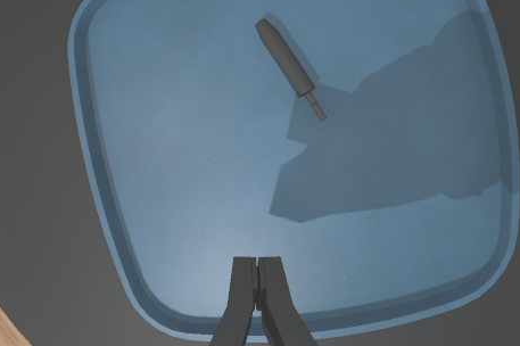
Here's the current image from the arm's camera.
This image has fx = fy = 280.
how far forward along the approach axis is the plug relative to the finger tips
Answer in a sentence.
For the fingertips to be even with the plug, the arm must advance 52 mm.

How far away along the pointing direction is the tray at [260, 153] from the gripper fingertips? Answer in a sentence.
Measured along the approach axis, the fingertips are short of the tray by 47 mm.

Is the plug on the gripper's line, within 40 mm?
nope

distance left right from fingers to the tray? Answer in a sentence.
The side-to-side move that centers the gripper on the tray is 3 mm right.

how should u move the fingers to reach the point at [370, 169] (side, height, depth)
Answer in a sentence.
For the jaws to reach the point at [370, 169], they need to travel 54 mm right, 27 mm up and 32 mm forward.

Is the point at [519, 124] to your left, gripper-wise?
nope

After a 40 mm push forward along its pointing axis, is the end effector still shy of the point at [519, 124]?
nope

